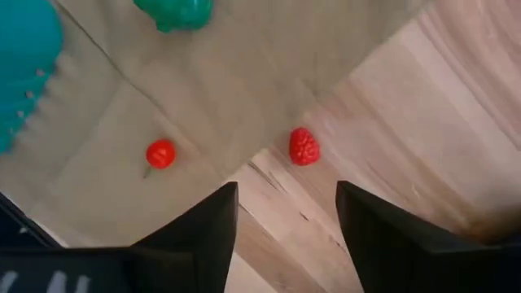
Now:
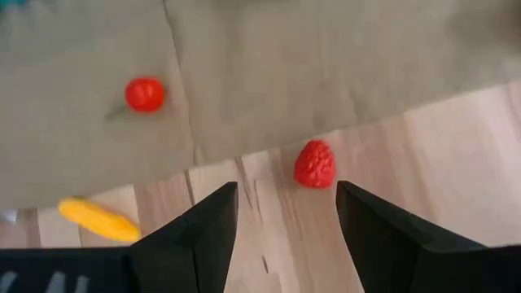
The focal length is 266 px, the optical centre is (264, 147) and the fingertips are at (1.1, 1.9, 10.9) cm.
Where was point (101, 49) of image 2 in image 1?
[106, 134]
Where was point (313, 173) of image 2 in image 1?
[303, 158]
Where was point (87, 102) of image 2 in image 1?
[122, 174]
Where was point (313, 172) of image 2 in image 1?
[303, 156]
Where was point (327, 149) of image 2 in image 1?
[307, 133]
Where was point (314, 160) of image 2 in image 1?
[300, 148]
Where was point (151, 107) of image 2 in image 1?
[169, 162]
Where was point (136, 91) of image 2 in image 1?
[155, 157]
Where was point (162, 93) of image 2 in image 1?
[172, 147]
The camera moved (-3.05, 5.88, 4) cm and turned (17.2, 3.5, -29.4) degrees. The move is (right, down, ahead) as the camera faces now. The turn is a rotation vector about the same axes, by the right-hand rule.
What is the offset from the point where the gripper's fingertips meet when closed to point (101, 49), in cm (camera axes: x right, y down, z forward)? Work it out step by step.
Same point in image 1: (106, 134)
Lens distortion: small
Without the rotation = (106, 134) rotated by (-17.2, -3.5, 29.4) degrees = (94, 129)
Parallax in y = 129 - 49 = 80 px
Pixels from centre = 129 - 147 = -18 px
Depth = (focal length * move down - pixels from centre * move ahead) / parallax = (266 * 5.88 - (-18) * 4) / 80 = (1564.08 - (-72)) / 80 = 1636.08 / 80 = 20.5 cm
Right of the camera = (x - centre x) * depth / focal length = (101 - 264) * 20.5 / 266 = -12.6 cm
Down from the camera = (y - centre y) * depth / focal length = (49 - 147) * 20.5 / 266 = -7.6 cm
From the fingertips = (right, down, depth) - fingertips = (-12.6, -7.6, 20.5) - (1.1, 1.9, 10.9) = (-13.7, -9.5, 9.6) cm
Between the fingers? no
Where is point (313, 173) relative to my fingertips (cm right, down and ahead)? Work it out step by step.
Same point in image 1: (303, 158)
Lens distortion: small
Without the rotation = (303, 158) rotated by (-17.2, -3.5, 29.4) degrees = (257, 253)
Parallax in y = 253 - 173 = 80 px
Pixels from centre = 253 - 147 = 106 px
Depth = (focal length * move down - pixels from centre * move ahead) / parallax = (266 * 5.88 - 106 * 4) / 80 = (1564.08 - 424) / 80 = 1140.08 / 80 = 14.3 cm
Right of the camera = (x - centre x) * depth / focal length = (313 - 264) * 14.3 / 266 = 2.6 cm
Down from the camera = (y - centre y) * depth / focal length = (173 - 147) * 14.3 / 266 = 1.4 cm
From the fingertips = (right, down, depth) - fingertips = (2.6, 1.4, 14.3) - (1.1, 1.9, 10.9) = (1.5, -0.5, 3.4) cm
Between the fingers? no
